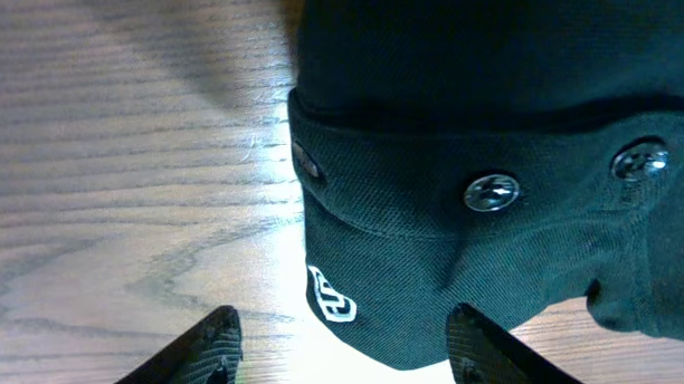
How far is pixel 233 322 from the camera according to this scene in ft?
0.29

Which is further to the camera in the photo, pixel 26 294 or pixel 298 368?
pixel 298 368

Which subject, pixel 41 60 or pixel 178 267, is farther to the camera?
pixel 178 267

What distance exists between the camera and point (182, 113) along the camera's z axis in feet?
0.41

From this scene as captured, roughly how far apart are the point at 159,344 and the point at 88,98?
13.7 cm

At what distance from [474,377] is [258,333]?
14.0 cm

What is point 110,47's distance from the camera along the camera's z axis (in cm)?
11.1

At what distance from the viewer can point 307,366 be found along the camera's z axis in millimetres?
213

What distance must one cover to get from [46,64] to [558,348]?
273 millimetres

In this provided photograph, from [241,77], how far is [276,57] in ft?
0.04

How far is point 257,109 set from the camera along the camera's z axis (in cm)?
12.4

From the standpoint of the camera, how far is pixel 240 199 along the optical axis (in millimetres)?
144

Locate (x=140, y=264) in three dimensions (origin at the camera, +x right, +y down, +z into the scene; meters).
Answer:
(-0.090, 0.032, 0.161)

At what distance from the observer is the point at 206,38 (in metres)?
0.11

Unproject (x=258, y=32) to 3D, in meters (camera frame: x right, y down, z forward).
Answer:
(-0.025, -0.048, 0.110)

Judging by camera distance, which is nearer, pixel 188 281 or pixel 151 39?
pixel 151 39

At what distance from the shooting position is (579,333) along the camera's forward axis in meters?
0.20
